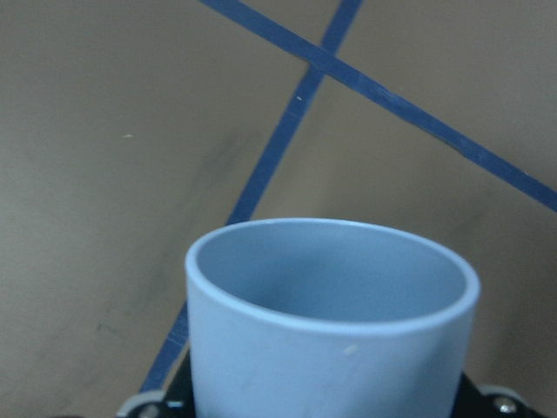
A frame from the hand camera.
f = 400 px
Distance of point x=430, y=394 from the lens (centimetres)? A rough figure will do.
10
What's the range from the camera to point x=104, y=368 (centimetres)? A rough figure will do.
20
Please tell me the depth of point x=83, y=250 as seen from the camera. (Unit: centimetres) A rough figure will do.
19
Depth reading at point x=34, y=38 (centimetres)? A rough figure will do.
19
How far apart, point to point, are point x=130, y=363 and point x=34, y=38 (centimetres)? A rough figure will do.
16
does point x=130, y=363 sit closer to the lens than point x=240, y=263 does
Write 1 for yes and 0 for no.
0
